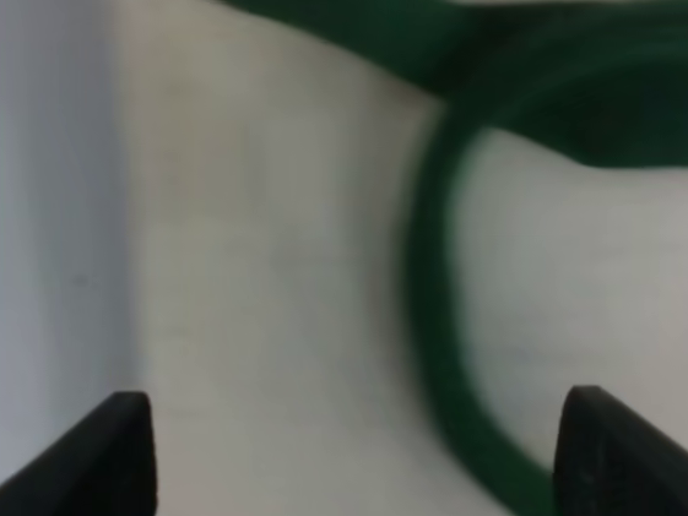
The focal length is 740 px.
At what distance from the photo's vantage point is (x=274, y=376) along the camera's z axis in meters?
0.26

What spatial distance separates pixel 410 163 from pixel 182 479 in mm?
138

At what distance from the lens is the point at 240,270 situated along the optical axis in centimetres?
25.4

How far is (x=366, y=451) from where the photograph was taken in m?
0.27

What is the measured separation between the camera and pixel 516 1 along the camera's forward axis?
0.23m

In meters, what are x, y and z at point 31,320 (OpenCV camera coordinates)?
(-0.110, 0.022, 0.261)

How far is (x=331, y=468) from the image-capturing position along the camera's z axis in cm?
26.6

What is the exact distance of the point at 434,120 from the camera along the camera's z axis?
0.24 m

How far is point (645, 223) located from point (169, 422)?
0.574ft

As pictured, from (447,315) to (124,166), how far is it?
0.394ft

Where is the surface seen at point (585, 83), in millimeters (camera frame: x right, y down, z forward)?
(74, -53, 232)

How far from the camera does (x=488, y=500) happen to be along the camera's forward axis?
267mm

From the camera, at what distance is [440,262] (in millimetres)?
252

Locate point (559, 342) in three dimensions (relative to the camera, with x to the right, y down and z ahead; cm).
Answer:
(7.3, 2.9, 25.5)

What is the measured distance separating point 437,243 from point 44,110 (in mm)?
138

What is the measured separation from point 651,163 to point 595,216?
0.02 meters

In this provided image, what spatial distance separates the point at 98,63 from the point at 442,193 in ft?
0.40

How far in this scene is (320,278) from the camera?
254 millimetres
